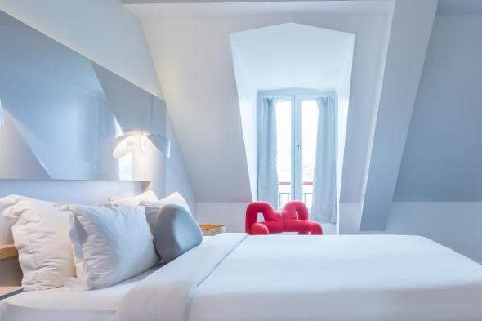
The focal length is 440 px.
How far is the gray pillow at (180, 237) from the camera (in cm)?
234.8
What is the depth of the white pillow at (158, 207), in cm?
259.2
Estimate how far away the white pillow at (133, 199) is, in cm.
285.7
